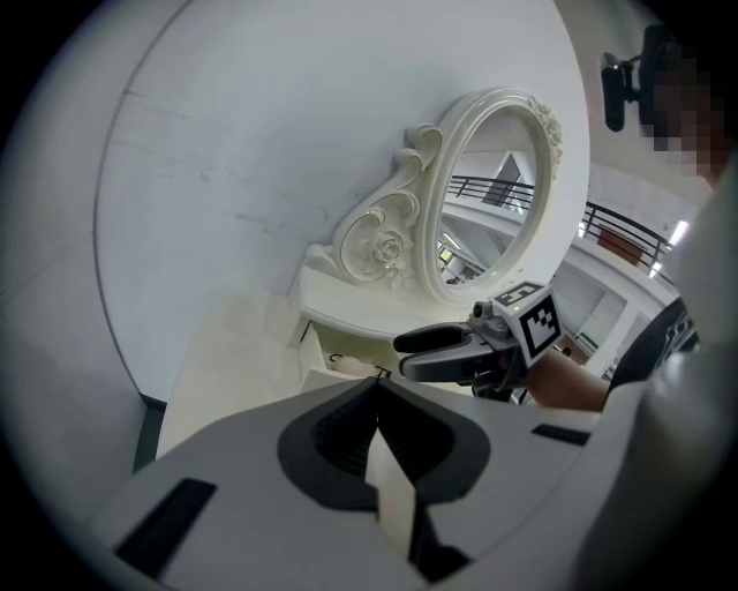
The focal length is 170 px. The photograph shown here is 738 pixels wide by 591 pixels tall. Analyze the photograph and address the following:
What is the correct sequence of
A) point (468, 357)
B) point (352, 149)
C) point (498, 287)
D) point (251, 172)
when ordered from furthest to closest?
point (498, 287) → point (352, 149) → point (251, 172) → point (468, 357)

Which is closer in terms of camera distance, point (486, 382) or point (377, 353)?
point (486, 382)

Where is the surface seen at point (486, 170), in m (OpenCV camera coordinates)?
(2.980, -3.241, 3.447)

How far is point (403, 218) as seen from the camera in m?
0.30

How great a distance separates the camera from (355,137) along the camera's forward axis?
0.24m

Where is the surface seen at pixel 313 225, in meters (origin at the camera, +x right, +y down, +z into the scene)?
(-0.104, -0.125, 0.291)

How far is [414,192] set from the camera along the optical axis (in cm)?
28.0

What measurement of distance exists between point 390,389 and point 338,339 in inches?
7.62

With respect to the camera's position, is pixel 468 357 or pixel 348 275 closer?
pixel 468 357

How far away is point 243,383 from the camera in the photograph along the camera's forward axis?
16.4 cm

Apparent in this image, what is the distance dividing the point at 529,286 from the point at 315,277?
0.31 m

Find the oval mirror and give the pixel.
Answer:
(490,196)

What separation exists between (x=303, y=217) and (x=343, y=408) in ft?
0.98

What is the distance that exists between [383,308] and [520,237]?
59.6 centimetres

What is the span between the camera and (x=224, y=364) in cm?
16.7

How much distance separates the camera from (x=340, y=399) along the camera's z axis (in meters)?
0.08

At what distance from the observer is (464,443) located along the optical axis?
4.3 cm

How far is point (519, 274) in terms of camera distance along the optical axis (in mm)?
548
